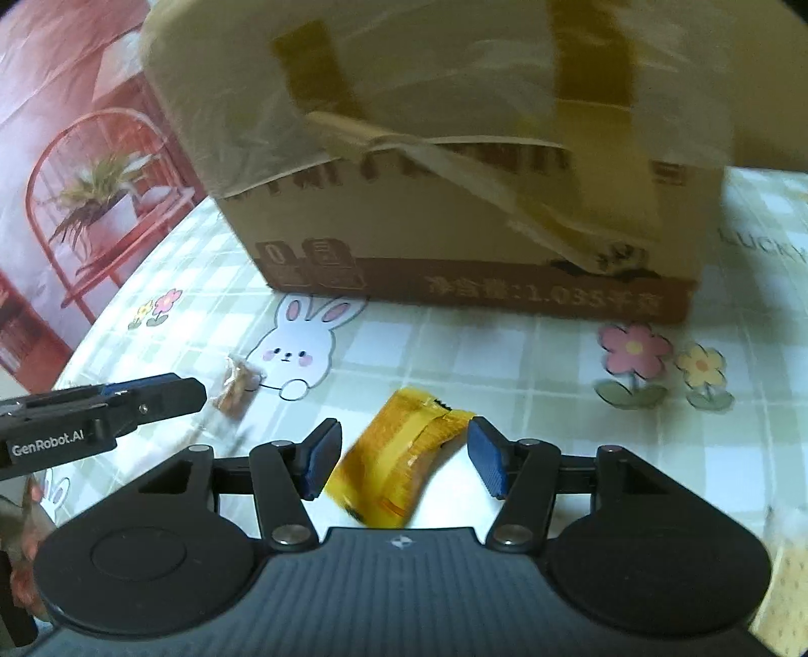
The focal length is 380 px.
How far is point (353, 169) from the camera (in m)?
0.168
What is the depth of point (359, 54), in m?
0.118
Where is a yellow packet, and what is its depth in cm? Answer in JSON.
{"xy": [377, 482], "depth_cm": 14.2}
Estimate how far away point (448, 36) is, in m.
0.102
